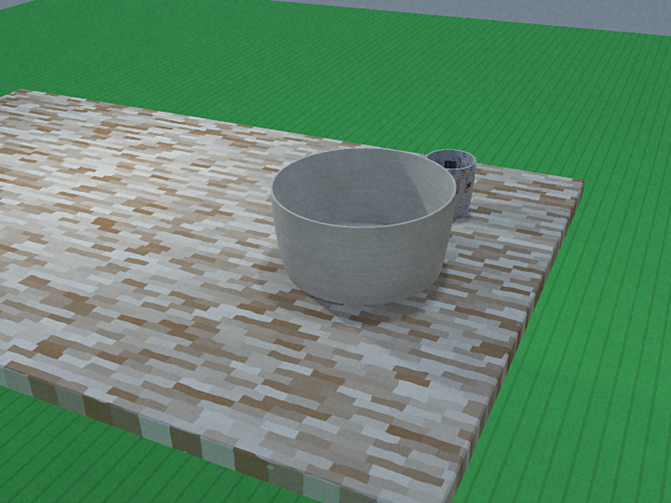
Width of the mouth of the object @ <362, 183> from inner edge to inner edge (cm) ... 20.8
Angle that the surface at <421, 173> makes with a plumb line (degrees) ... 2
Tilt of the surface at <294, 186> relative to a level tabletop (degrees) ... 86
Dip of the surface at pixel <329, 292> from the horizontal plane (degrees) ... 79
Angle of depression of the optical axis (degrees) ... 30
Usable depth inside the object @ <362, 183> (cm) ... 9.9
